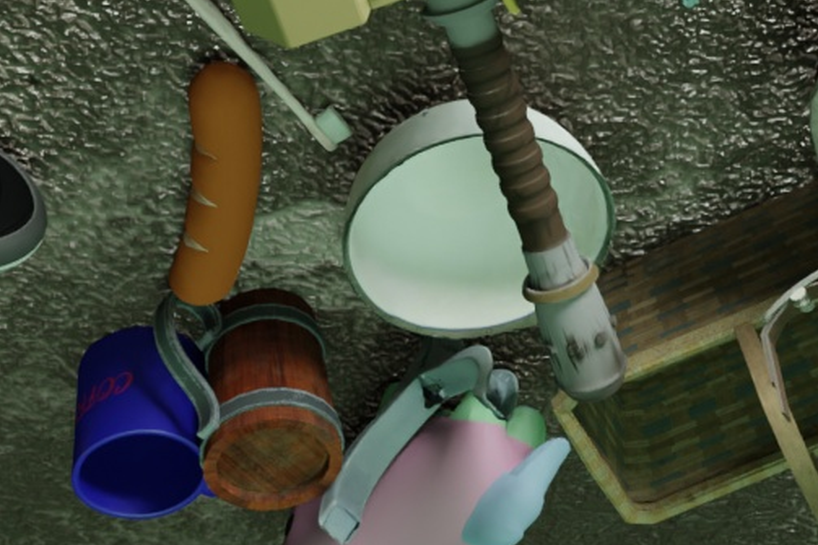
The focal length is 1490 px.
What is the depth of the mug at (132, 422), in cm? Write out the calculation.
Edges: (139, 326), (139, 519)
True size ≈ 11.8 cm
Size in pixels = 519 - 326 = 193 px
Depth = focal length * true size / size in pixels = 1490 * 11.8 / 193 = 91.1 cm
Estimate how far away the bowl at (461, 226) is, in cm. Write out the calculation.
Edges: (344, 221), (614, 221)
True size ≈ 15.4 cm
Size in pixels = 614 - 344 = 270 px
Depth = focal length * true size / size in pixels = 1490 * 15.4 / 270 = 85.0 cm
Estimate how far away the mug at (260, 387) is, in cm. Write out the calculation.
Edges: (232, 297), (303, 503)
True size ≈ 12.8 cm
Size in pixels = sqrt((303 - 232)^2 + (503 - 297)^2) = 218 px
Depth = focal length * true size / size in pixels = 1490 * 12.8 / 218 = 87.5 cm
